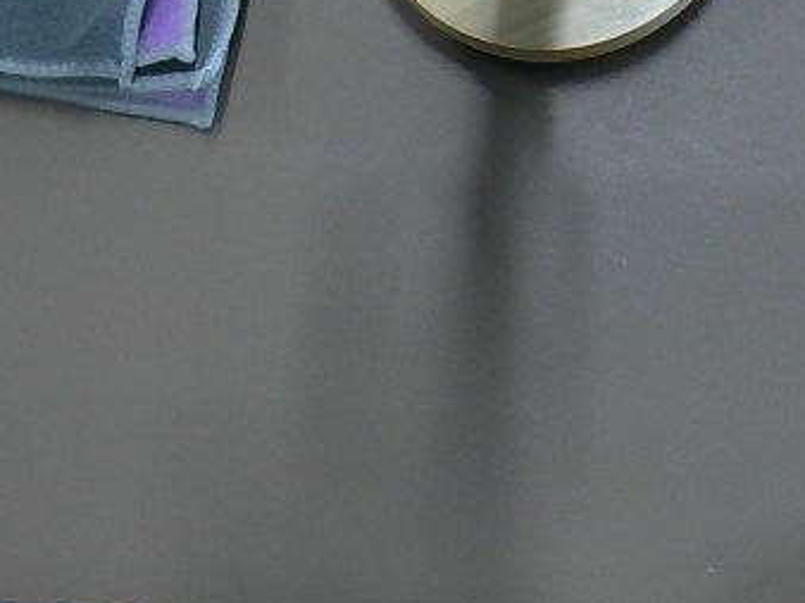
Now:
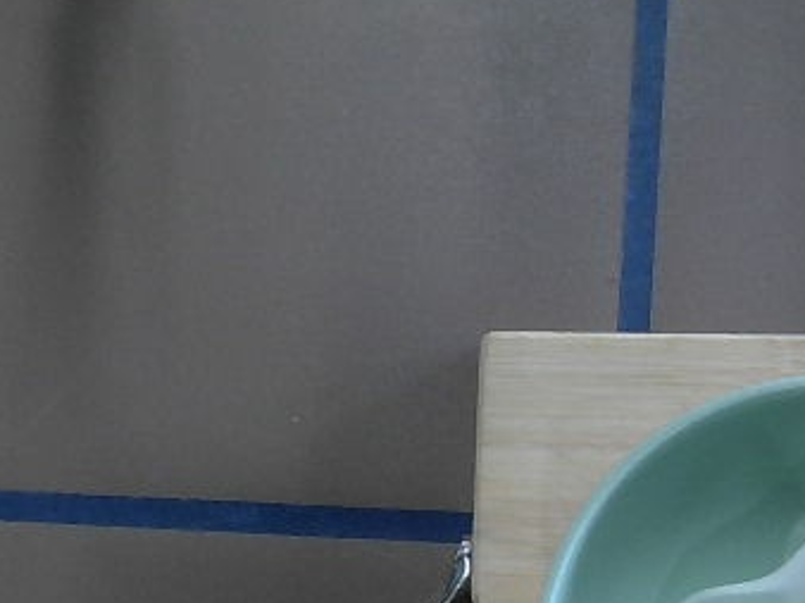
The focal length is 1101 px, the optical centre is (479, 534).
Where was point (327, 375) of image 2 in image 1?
[742, 528]
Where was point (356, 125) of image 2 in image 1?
[772, 284]
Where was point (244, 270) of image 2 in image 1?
[659, 424]
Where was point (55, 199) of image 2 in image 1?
[472, 350]
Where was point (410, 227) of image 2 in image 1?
out of view
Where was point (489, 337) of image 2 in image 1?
out of view
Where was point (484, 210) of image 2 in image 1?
out of view
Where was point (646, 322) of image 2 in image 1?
out of view
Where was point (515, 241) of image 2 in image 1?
out of view
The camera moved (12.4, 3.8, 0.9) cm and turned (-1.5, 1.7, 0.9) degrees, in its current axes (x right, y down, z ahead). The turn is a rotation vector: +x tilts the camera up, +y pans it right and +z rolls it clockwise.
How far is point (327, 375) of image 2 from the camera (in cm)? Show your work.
Same point in image 1: (742, 528)
Lens distortion: small
Without the rotation = (742, 528) rotated by (1.5, -1.7, -0.9) degrees = (707, 495)
Disparity in x = 707 - 327 = 380 px
Pixels from centre = 707 - 479 = 228 px
Depth = (focal length × move right - pixels from centre × move ahead) / disparity = (1101 × 12.4 - 228 × 0.9) / 380 = (13652.4 - 205.2) / 380 = 13447.2 / 380 = 35.4 cm
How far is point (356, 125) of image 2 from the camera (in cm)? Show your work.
Same point in image 1: (772, 284)
Lens distortion: small
Without the rotation = (772, 284) rotated by (1.5, -1.7, -0.9) degrees = (735, 251)
Disparity in x = 735 - 356 = 379 px
Pixels from centre = 735 - 479 = 256 px
Depth = (focal length × move right - pixels from centre × move ahead) / disparity = (1101 × 12.4 - 256 × 0.9) / 379 = (13652.4 - 230.4) / 379 = 13422 / 379 = 35.4 cm
